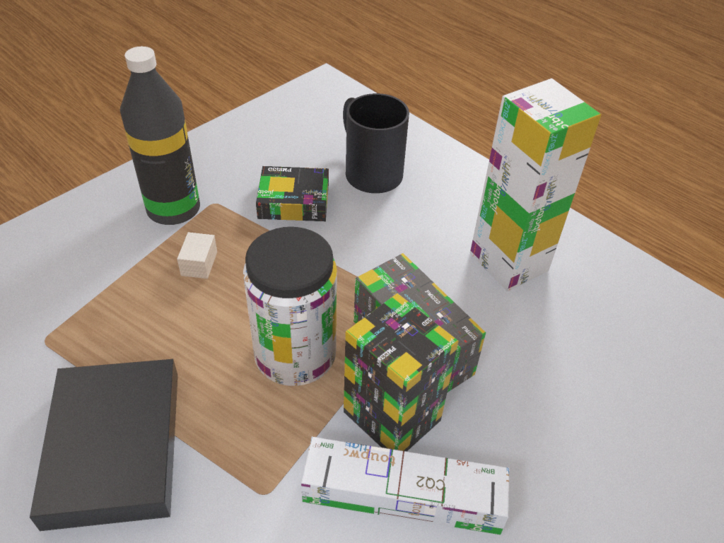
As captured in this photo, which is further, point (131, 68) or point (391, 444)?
point (131, 68)

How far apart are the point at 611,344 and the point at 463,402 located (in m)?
0.187

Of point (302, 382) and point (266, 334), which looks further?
point (302, 382)

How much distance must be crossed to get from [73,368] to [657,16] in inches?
108.92

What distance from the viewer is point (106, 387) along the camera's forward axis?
688mm

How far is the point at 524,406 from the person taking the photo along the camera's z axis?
0.725 metres

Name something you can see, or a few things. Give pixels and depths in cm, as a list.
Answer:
- bottle (158,142): 79.2 cm

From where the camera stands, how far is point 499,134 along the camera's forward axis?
0.730 m

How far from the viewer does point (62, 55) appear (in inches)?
97.14

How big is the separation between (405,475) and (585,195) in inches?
63.30

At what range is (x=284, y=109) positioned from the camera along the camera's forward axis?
1.056 metres

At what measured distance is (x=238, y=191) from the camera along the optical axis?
931 mm

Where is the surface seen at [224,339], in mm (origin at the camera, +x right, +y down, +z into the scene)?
(-148, 73, 768)

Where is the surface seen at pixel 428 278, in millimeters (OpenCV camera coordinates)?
(68, 8, 737)

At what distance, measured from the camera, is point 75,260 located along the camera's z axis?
83.9 centimetres

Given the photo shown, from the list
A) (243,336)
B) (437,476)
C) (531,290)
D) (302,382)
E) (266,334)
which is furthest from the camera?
(531,290)

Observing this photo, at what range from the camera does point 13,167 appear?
6.770 feet

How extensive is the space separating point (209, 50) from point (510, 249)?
201.4 cm
